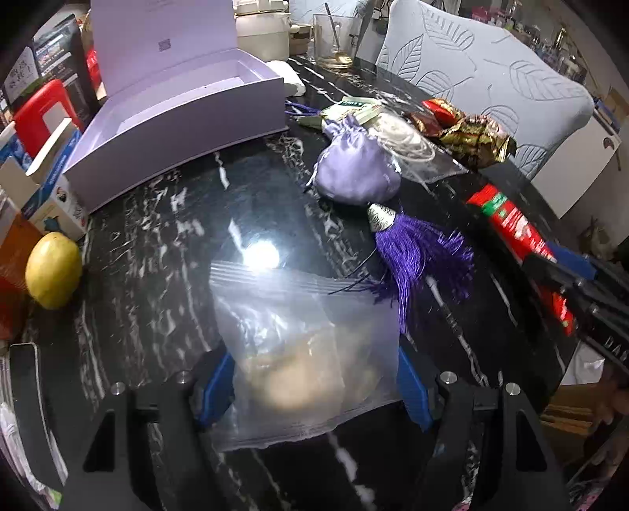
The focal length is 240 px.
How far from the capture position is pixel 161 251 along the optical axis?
0.463 ft

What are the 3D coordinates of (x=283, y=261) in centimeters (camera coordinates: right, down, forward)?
(-1.7, -0.3, 14.1)

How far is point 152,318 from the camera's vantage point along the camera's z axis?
12.0 cm

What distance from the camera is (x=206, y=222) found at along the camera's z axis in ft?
0.501

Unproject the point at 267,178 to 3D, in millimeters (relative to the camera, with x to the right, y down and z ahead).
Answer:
(-35, -67, 173)

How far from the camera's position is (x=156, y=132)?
5.66 inches

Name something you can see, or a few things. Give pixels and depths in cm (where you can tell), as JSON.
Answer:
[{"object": "desk", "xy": [157, 235], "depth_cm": 14.7}, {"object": "pouch", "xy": [355, 173], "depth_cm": 14.0}, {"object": "clear bag", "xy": [302, 353]}, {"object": "open box", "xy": [177, 130], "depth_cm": 15.3}]

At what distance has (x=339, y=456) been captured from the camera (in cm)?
9.2

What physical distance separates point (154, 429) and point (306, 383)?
99 mm

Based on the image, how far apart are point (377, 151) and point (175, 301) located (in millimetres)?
159

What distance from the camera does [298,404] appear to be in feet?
0.257

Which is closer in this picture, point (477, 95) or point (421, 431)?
point (421, 431)

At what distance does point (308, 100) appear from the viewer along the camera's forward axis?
0.242m

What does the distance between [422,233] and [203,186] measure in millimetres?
162

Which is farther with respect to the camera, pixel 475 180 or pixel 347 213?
pixel 475 180

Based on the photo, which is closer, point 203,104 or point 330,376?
point 330,376

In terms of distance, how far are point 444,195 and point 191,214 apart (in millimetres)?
199

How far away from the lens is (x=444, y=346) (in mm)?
119
